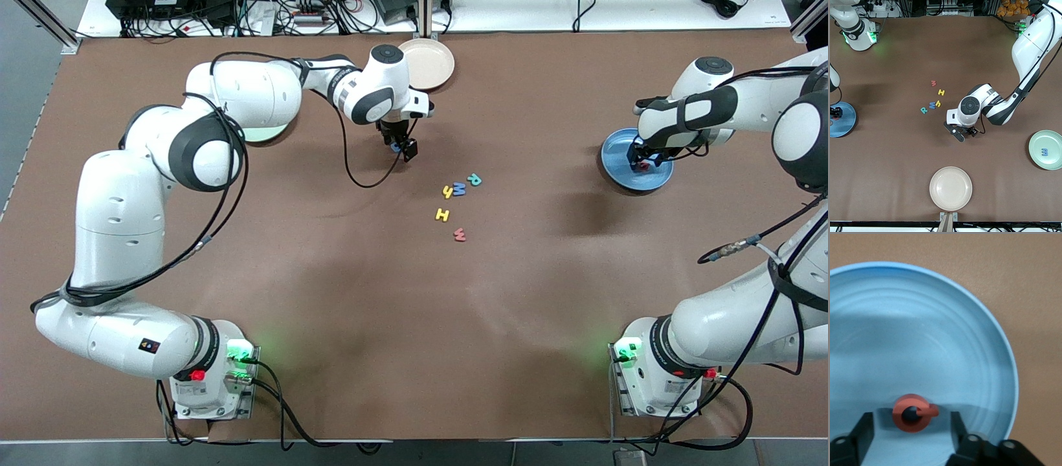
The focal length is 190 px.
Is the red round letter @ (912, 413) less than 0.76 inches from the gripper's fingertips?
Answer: yep
